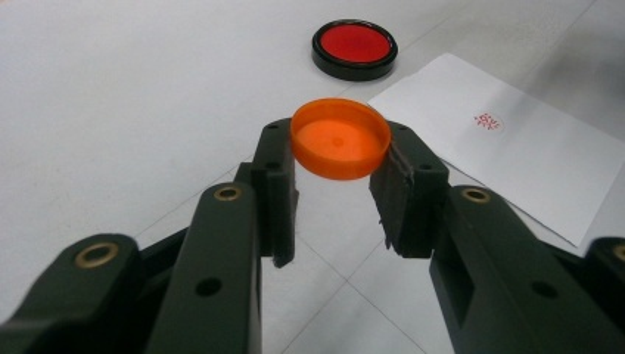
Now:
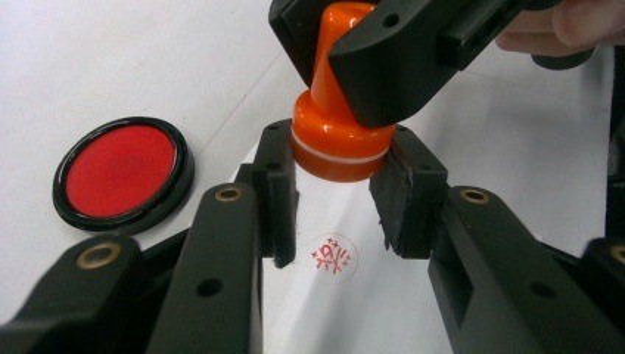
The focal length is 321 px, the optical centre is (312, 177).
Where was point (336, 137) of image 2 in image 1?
moved
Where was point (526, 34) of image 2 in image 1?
out of view
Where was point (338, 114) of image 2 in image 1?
moved
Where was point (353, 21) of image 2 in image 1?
out of view
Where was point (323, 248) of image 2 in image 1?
[480, 117]
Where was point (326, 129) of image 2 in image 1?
moved
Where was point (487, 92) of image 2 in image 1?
[599, 71]
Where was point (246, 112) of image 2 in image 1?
[426, 42]
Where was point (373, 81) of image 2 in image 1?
moved
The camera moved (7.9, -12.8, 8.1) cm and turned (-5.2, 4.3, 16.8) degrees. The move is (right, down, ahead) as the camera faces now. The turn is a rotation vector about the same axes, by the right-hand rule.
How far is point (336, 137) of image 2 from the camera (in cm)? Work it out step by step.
Match in image 1: it moved, so can't triangulate
Depth by eye ≈ 8.0 cm
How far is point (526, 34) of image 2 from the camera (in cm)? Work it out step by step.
Match in image 1: out of view, so can't triangulate
Depth by eye ≈ 13.0 cm
